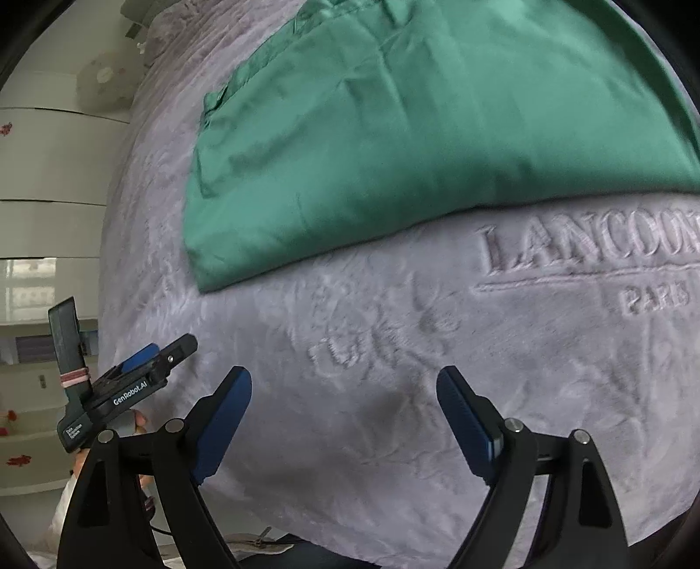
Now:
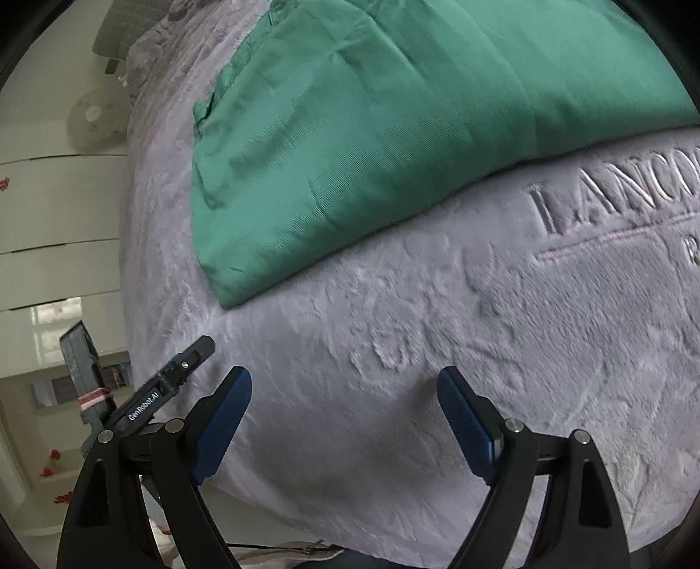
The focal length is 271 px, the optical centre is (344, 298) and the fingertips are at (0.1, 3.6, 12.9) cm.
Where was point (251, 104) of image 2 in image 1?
[260, 108]
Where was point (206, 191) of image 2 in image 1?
[202, 180]
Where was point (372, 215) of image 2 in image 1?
[345, 232]
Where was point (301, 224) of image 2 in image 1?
[284, 229]
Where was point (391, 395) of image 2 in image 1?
[339, 387]
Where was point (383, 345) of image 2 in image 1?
[337, 343]
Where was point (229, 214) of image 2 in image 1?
[221, 206]
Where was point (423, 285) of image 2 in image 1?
[378, 297]
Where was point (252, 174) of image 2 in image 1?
[248, 174]
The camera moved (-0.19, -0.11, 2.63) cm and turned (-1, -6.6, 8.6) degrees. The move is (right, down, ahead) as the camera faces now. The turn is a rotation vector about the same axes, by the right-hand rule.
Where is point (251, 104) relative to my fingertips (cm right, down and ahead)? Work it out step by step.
In image 1: (260, 108)
Lens distortion: too large to triangulate
Depth ≈ 17.5 cm
Right of the camera ≈ -7.8 cm
Down from the camera ≈ -16.4 cm
From the fingertips = (right, down, depth) - fingertips = (-7.8, -16.4, 17.5) - (0.1, 3.6, 12.9) = (-7.9, -20.0, 4.6) cm
Between the fingers? no
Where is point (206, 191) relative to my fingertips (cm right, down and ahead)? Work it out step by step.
In image 1: (202, 180)
Lens distortion: too large to triangulate
Depth ≈ 22.8 cm
Right of the camera ≈ -13.7 cm
Down from the camera ≈ -10.6 cm
From the fingertips = (right, down, depth) - fingertips = (-13.7, -10.6, 22.8) - (0.1, 3.6, 12.9) = (-13.8, -14.2, 9.9) cm
Between the fingers? no
